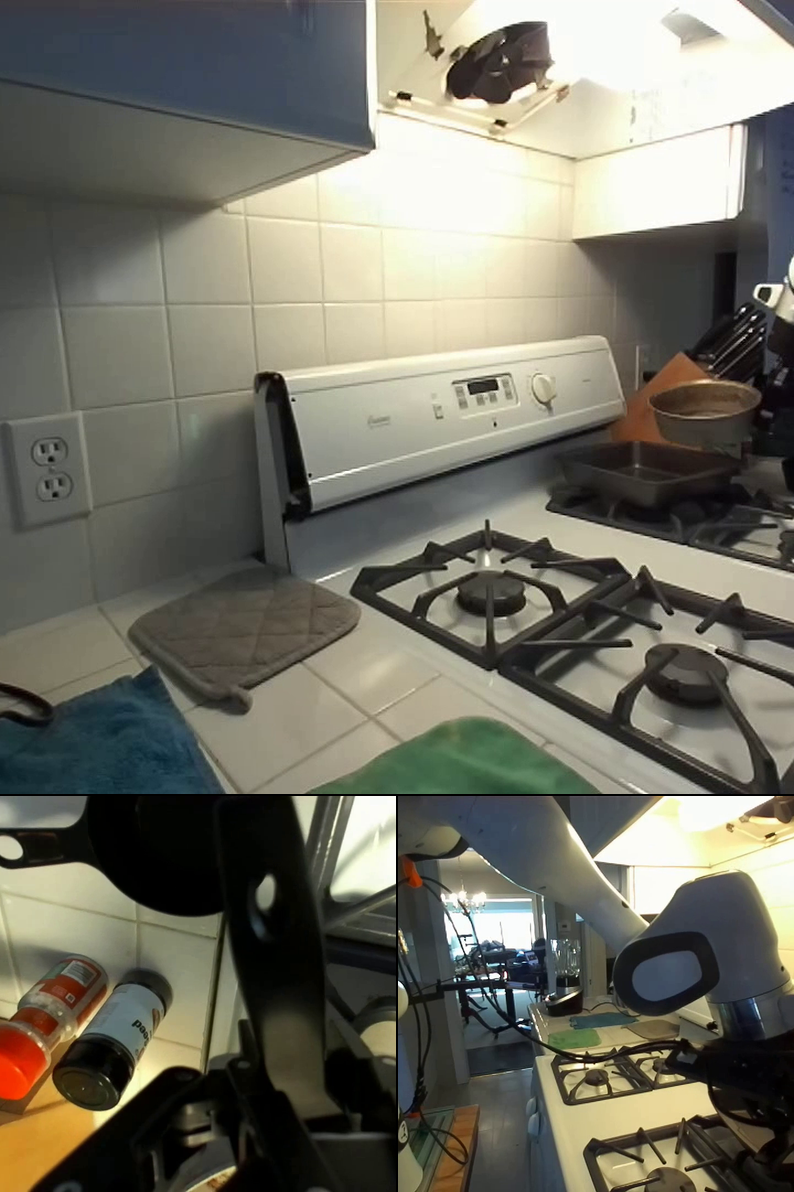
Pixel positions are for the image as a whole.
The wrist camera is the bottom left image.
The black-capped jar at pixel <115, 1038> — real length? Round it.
about 0.11 m

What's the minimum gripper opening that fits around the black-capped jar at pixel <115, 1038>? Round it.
about 0.04 m

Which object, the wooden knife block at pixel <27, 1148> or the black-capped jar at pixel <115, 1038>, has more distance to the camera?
the wooden knife block

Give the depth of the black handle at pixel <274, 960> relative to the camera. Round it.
about 0.12 m

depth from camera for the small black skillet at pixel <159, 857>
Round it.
about 0.25 m

